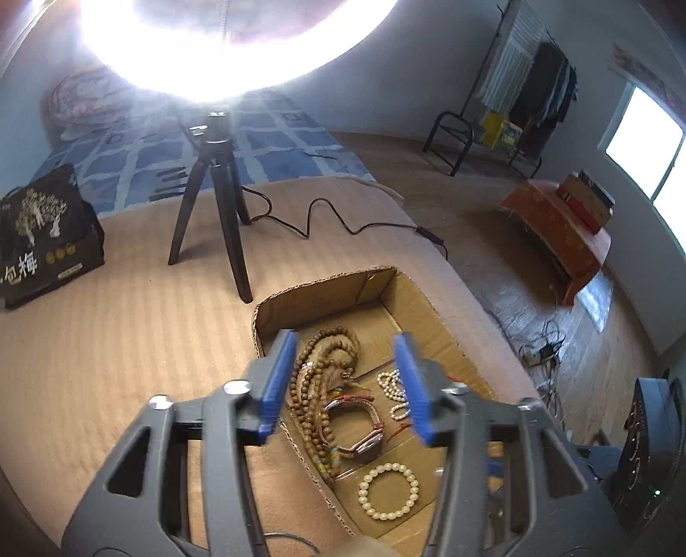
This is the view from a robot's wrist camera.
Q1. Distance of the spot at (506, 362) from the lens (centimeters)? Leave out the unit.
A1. 31.9

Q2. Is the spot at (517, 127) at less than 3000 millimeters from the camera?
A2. yes

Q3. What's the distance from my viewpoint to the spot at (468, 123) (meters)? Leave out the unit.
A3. 1.324

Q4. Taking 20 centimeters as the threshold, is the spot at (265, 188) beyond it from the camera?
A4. yes

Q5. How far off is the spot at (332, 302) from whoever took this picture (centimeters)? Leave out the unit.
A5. 27.7

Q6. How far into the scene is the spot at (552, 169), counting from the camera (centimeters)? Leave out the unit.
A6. 194.8

